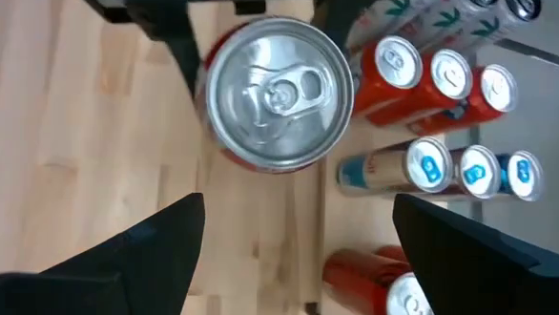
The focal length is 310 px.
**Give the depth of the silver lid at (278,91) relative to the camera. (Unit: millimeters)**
120 millimeters.

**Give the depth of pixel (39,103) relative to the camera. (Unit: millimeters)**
351 millimeters.

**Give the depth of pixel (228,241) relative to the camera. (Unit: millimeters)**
396 millimeters.

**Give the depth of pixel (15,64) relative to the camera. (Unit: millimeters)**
349 millimeters.

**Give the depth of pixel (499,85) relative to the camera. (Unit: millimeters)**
347 millimeters.

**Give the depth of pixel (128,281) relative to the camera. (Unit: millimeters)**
60 millimeters.

